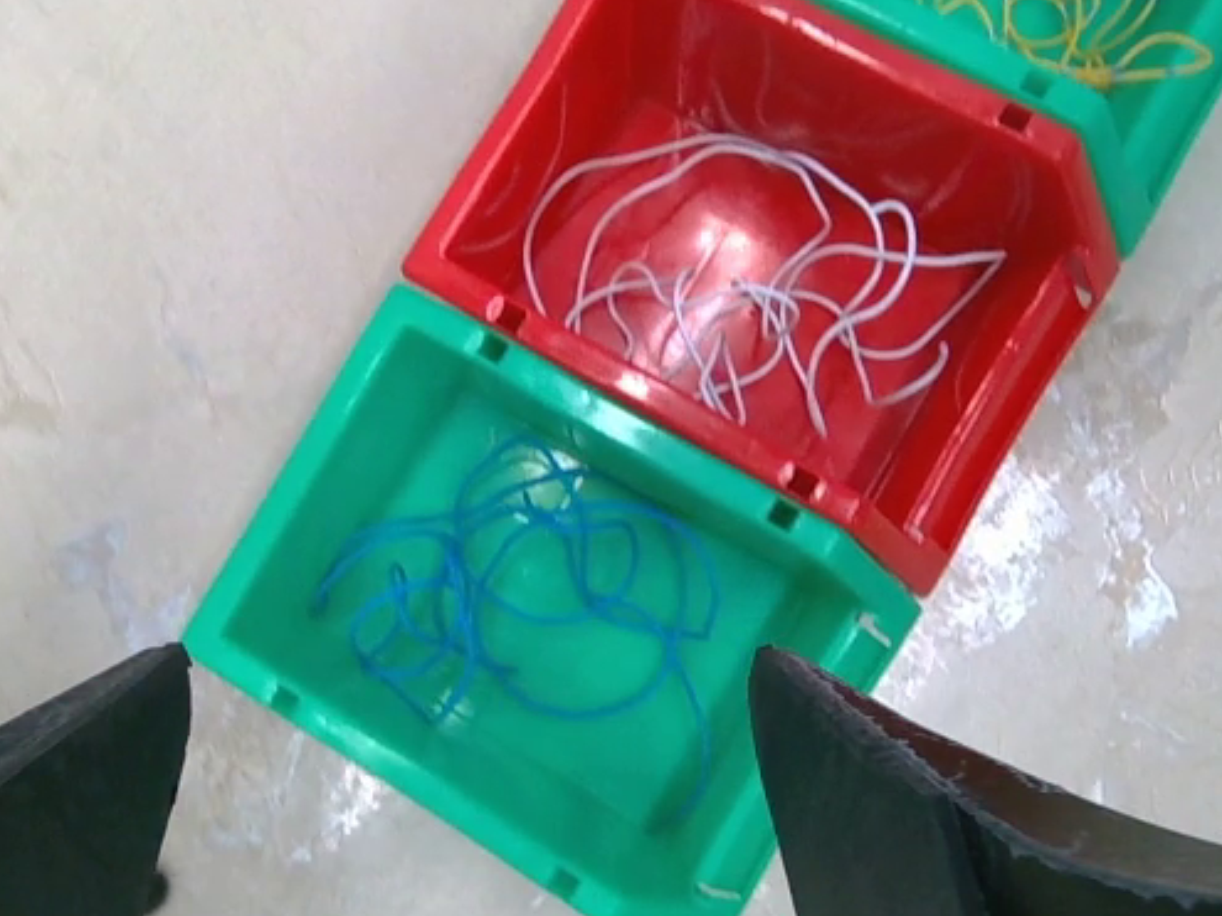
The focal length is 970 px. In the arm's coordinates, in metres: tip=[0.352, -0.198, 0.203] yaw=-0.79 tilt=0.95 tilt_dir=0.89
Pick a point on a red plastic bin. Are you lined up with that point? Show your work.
Red plastic bin: at (670, 43)
Going straight down, the gripper lands at: (567, 629)
Offset right in the image ≈ 0.036 m
Offset up in the image ≈ 0.181 m
Image right, in the arm's axes = (cos(yaw), sin(yaw)) = (cos(-0.79), sin(-0.79)) = (0.704, -0.710)
Image up, in the arm's axes = (-sin(yaw), cos(yaw)) = (0.710, 0.704)
Move = offset right × image right + offset up × image up = 0.036 × (0.704, -0.710) + 0.181 × (0.710, 0.704) = (0.154, 0.102) m
New position = tip + move = (0.352, -0.198) + (0.154, 0.102) = (0.506, -0.096) m
Distance to move = √(0.154² + 0.102²) = 0.185 m
Lined up (within 0.02 m)? 0.185 ≥ 0.02, so no
